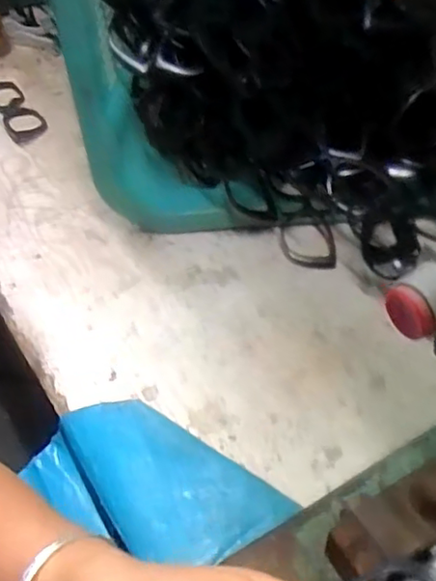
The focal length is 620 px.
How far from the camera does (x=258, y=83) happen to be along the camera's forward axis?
24.89 inches

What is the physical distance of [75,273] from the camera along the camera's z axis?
68.1 centimetres

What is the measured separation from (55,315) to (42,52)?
1.713 feet

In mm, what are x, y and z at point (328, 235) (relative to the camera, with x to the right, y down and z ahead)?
(123, -59, 698)

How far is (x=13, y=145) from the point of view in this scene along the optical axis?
822 millimetres

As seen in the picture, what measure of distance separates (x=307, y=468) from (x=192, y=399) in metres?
0.121

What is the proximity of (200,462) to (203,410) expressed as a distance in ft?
0.223

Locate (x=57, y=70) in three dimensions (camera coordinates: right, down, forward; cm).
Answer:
(-24.1, -32.6, 94.8)

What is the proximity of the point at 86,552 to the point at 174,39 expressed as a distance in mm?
520

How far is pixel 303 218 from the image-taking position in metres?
0.700

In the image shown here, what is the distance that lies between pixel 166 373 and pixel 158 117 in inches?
10.92

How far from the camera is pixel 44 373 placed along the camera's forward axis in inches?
23.37

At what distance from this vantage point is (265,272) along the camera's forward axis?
672 mm

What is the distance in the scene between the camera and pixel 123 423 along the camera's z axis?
52.9cm

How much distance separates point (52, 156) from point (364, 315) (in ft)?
1.492

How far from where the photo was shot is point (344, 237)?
2.298ft

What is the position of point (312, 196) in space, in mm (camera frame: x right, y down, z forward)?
(103, -101, 684)

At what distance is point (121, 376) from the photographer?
58.0cm
